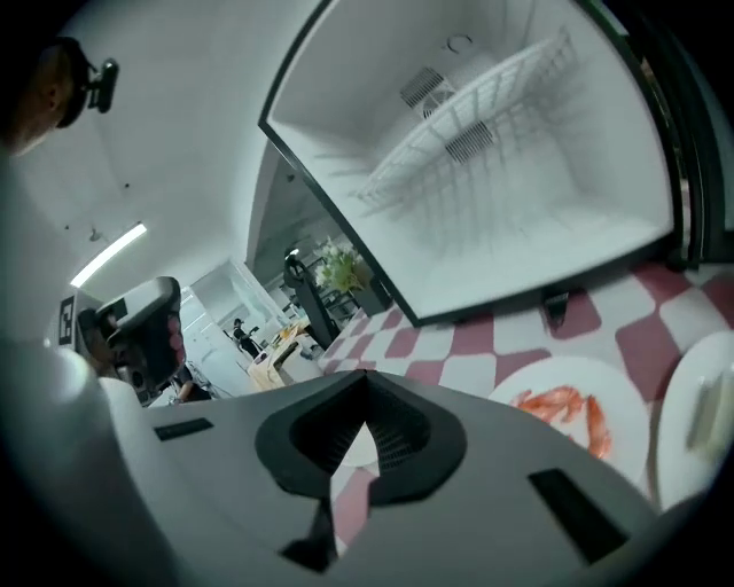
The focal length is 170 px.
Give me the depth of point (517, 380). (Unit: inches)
5 in.
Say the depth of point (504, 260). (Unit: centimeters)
23 cm.
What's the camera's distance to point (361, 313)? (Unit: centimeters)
66 cm.
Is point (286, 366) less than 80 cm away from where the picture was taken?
Yes.
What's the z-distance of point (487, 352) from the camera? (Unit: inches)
8 in.
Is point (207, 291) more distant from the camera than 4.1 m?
No.
